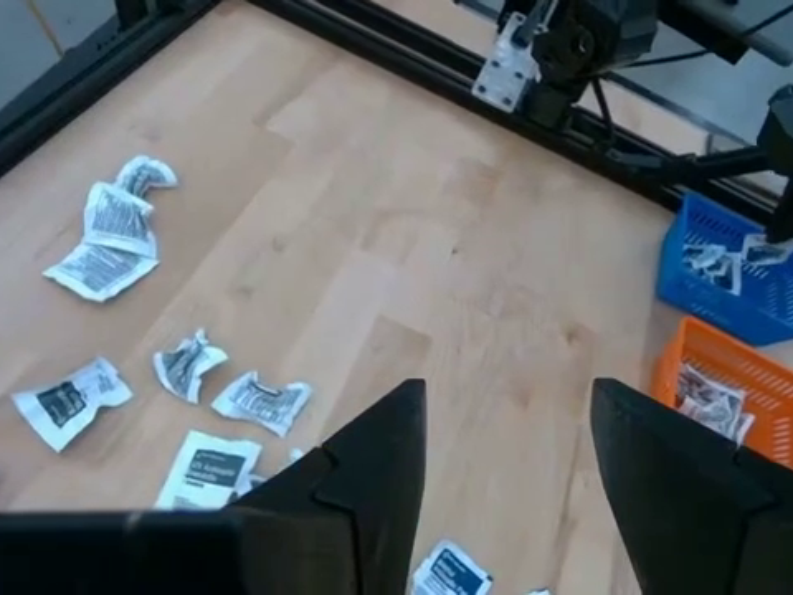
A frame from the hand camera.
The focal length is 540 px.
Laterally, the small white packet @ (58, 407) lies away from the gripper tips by 259 millimetres to the left.
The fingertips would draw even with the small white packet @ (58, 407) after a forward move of 190 millimetres.
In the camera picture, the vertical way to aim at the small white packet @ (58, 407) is down.
